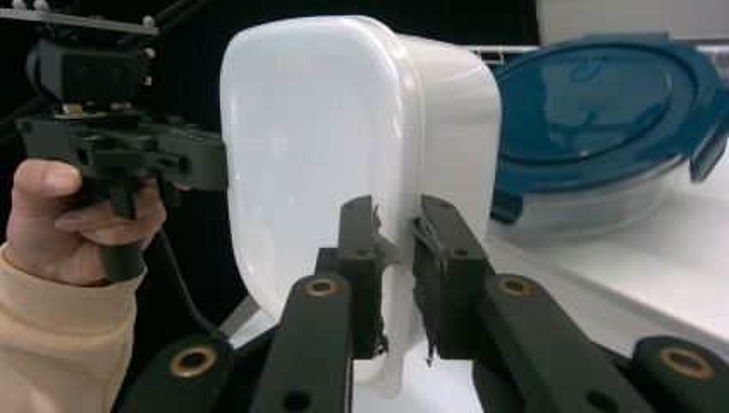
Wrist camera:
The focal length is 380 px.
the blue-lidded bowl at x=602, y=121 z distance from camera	21 cm
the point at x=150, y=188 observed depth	24 cm
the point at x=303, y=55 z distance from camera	12 cm
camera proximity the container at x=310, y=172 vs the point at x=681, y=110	the container at x=310, y=172
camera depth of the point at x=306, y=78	12 cm
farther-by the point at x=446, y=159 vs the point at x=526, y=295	6 cm
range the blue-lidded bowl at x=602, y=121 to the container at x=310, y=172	17 cm
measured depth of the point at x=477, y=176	14 cm
